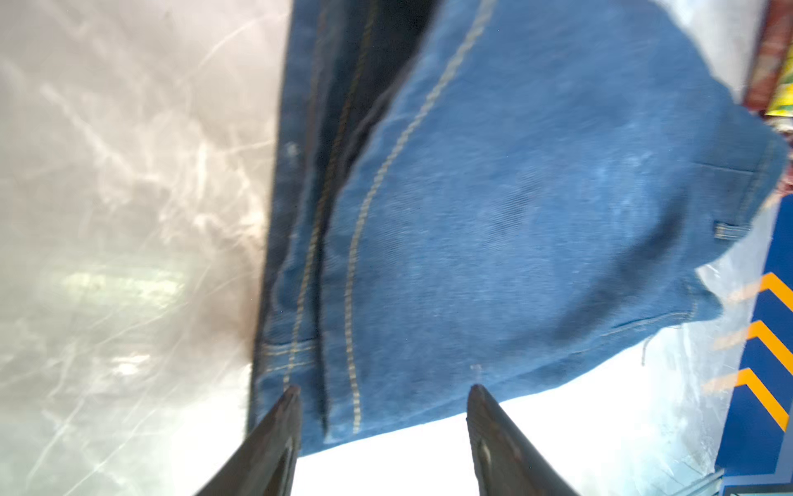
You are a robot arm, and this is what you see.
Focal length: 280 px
Operator: In the wrist view, how should the gripper be shifted to sit in line with the denim at (x=505, y=242)? A rough figure will do. Don't use digits.
Robot: Right: six centimetres; up: three centimetres.
Operator: depth of the denim at (x=505, y=242)
A rough figure will do. Don't use digits.
Robot: Fourteen centimetres.
